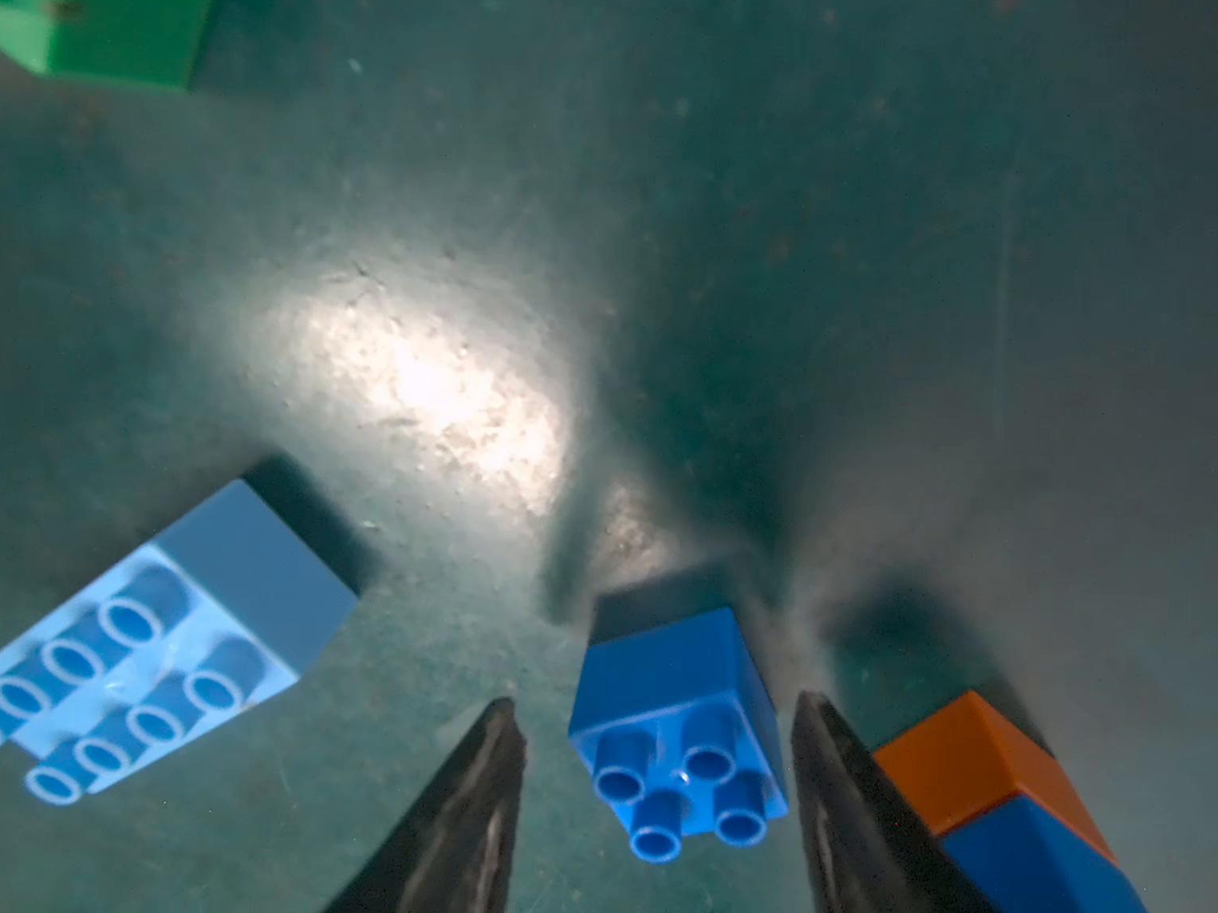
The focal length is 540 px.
Q1. What's the minimum gripper opening that fits around the long light-blue studded plastic brick located at (197, 628) in millimetres? Digits only.
A1. 33

Q2. What's the distance from my viewpoint to the short blue brick located at (670, 731) in millimetres? Digits only.
A2. 94

Q3. how big is the long light-blue studded plastic brick located at (197, 628) lengthwise
(Unit: millimetres) Digits only.
A3. 68

Q4. Range to the long light-blue studded plastic brick located at (197, 628) in millimetres? Digits only.
A4. 93

